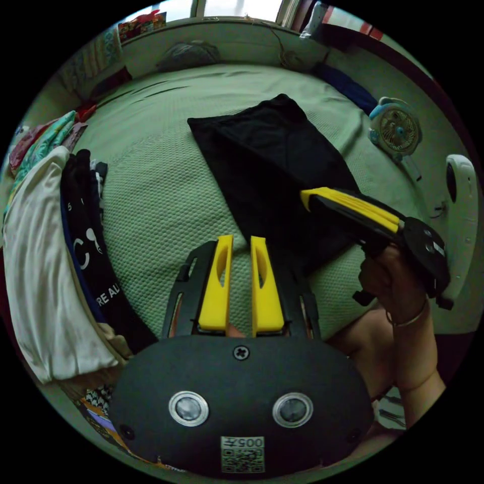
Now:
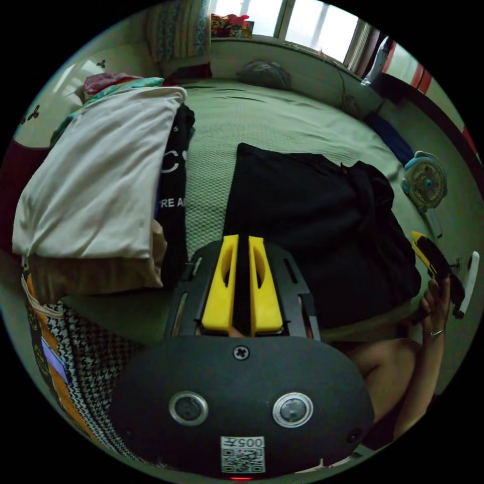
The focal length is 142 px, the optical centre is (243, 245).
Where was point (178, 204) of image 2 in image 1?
[111, 295]
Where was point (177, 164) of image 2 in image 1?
[87, 254]
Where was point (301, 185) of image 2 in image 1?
[241, 194]
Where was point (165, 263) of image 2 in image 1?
[133, 350]
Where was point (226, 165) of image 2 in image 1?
[143, 207]
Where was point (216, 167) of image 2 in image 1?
[133, 214]
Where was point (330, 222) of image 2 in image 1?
[288, 231]
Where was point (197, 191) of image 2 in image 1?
[125, 256]
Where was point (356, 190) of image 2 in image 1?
[317, 171]
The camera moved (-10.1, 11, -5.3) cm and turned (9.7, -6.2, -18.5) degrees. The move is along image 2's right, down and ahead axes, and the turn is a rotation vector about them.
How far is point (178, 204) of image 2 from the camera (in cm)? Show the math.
Match in image 1: (111, 295)
Lens distortion: too large to triangulate
Depth by eye: about 22.3 cm
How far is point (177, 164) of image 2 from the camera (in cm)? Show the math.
Match in image 1: (87, 254)
Lens distortion: too large to triangulate
Depth by eye: about 21.6 cm
